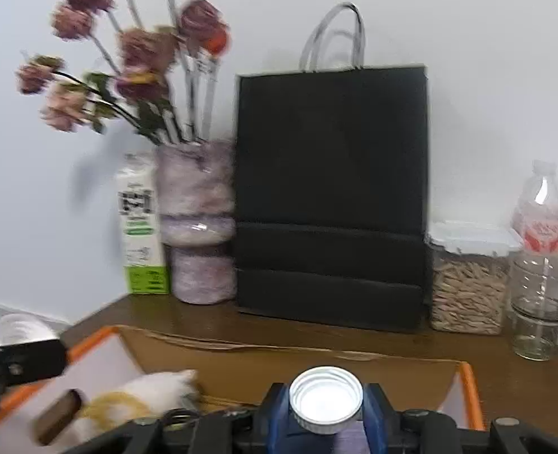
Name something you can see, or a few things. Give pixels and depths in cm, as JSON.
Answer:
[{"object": "orange-rimmed box", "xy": [471, 394], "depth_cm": 24.1}]

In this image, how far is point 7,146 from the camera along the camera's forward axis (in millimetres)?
927

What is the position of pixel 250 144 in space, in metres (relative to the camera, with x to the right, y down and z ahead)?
(-0.039, -0.109, 0.547)

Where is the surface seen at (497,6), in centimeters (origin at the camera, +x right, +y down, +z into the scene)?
(29.1, -32.7, 47.3)

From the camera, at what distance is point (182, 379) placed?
333 millimetres

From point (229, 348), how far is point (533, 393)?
30.4cm

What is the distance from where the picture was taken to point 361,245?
50.5cm

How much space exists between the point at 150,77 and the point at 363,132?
10.53 inches

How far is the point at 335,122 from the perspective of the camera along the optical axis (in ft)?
1.626

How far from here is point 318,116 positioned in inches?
19.85

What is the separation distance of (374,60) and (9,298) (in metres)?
1.153

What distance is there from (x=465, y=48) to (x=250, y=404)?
1.725 ft

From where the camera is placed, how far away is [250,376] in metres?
0.347

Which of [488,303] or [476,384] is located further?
[488,303]

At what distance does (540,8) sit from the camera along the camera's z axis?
44.7 centimetres

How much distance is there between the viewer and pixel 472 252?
44.7 cm

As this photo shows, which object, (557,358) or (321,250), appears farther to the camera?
(321,250)

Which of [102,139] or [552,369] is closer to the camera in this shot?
[552,369]
